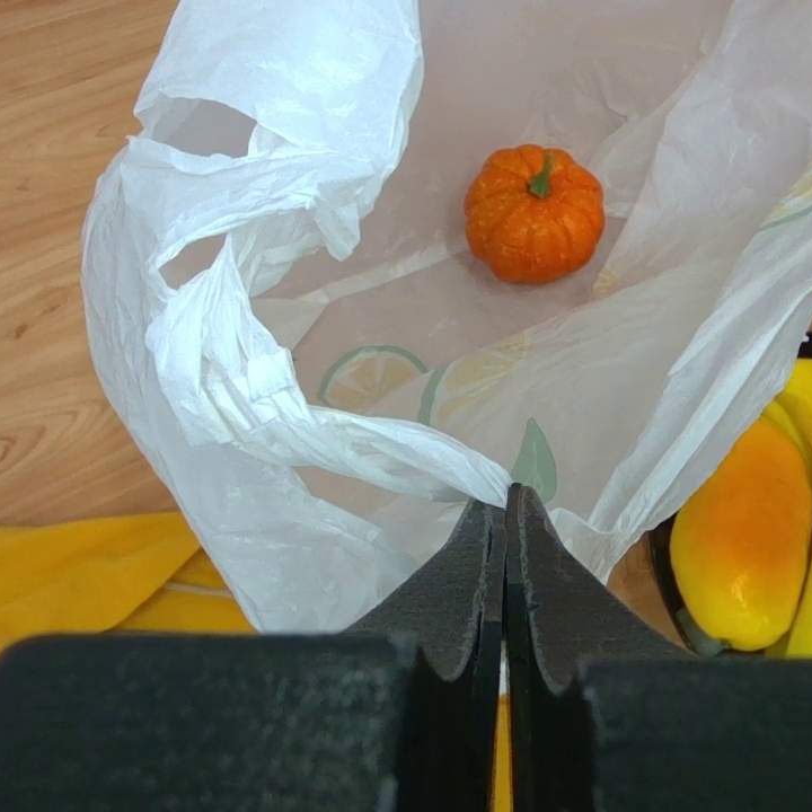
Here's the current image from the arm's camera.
Set the gripper width for the orange fruit located at (536, 213): how wide is it?
A) 156 mm
B) 80 mm

B

Guess how far the orange fruit located at (536, 213) is from the lens.
A) 401 mm
B) 1482 mm
C) 771 mm

A

